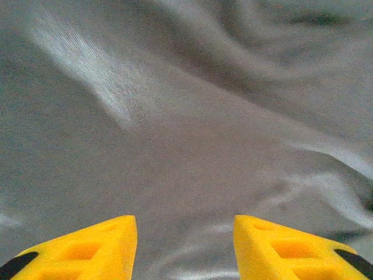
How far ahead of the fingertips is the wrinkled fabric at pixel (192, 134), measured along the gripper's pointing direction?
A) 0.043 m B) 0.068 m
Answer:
B
